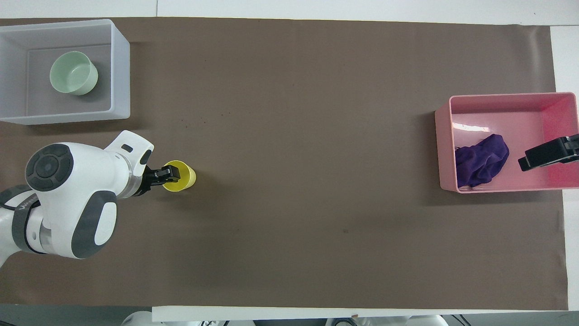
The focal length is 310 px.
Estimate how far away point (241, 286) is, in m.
0.82
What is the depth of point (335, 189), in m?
0.85
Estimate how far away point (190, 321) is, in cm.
81.4
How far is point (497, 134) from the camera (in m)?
0.83
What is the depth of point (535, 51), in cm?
88.1
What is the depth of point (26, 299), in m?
0.81
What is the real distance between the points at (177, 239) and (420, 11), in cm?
93.8
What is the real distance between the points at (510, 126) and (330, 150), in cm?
50.1
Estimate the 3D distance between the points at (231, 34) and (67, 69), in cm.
46.4
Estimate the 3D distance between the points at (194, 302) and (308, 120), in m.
0.58
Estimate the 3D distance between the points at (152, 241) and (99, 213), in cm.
37.6
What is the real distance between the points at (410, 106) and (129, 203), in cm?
82.2
